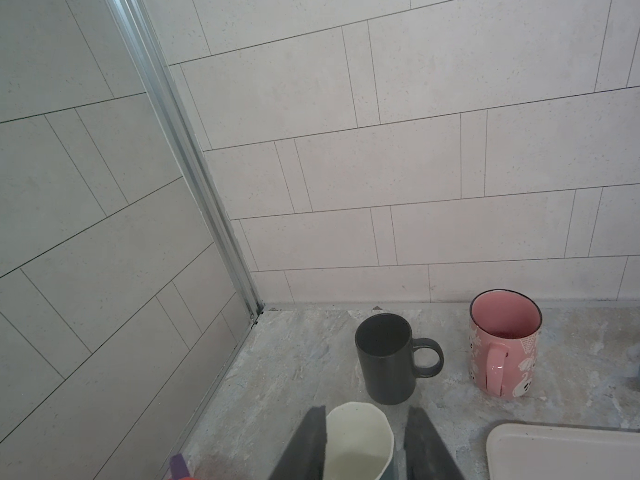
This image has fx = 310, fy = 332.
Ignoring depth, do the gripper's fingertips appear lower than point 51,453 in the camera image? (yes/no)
No.
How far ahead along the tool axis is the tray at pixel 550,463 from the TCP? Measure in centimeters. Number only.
14.6
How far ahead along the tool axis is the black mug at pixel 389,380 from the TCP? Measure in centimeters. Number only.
23.6
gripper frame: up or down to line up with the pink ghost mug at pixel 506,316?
down
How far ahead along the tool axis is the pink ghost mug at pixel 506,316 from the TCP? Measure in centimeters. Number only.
28.6
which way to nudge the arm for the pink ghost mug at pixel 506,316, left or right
right
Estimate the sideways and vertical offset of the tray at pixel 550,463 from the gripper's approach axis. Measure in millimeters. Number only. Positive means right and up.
212, -287
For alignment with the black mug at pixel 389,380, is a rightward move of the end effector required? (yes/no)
Yes.
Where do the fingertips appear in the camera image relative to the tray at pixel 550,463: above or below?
Above.
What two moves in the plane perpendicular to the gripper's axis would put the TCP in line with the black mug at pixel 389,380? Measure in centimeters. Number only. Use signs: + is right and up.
3.2, -26.6
